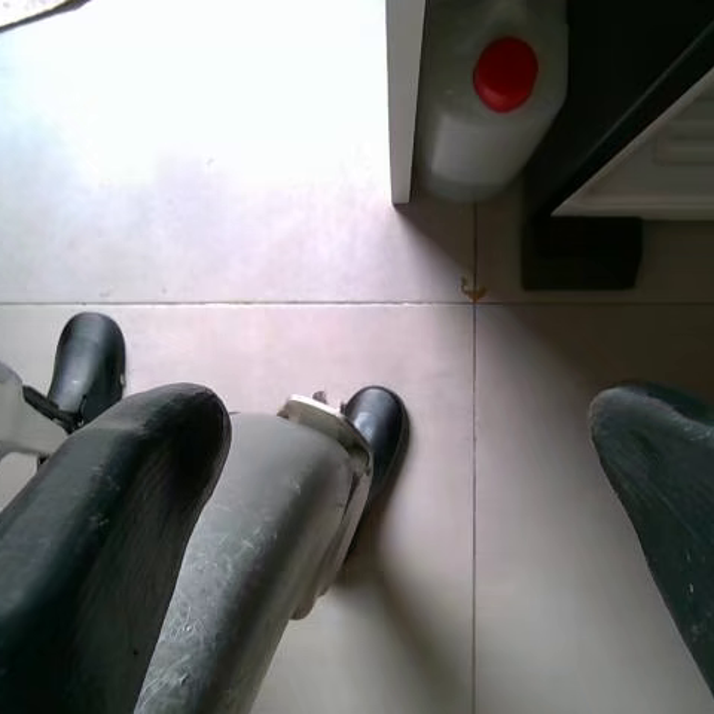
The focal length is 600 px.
Input: I'd like to know the width of the red cap at x=496, y=88.
Output: about 40 mm
